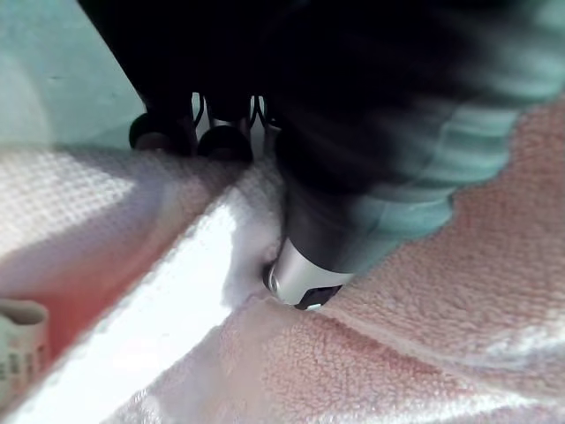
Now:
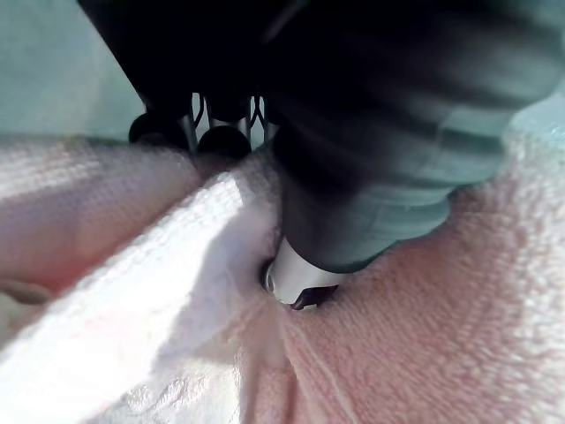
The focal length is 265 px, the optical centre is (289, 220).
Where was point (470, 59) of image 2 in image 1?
on the gripper
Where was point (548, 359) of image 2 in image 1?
out of view
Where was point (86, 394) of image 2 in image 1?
out of view
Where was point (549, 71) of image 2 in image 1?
on the gripper
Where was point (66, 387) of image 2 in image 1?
out of view
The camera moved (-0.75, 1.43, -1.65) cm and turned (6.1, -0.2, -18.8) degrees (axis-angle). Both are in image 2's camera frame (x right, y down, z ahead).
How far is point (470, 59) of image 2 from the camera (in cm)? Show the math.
Match in image 1: it moves with the camera, so can't triangulate
Estimated depth ≈ 4.8 cm
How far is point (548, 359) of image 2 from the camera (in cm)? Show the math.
Match in image 1: out of view, so can't triangulate
Estimated depth ≈ 7.5 cm
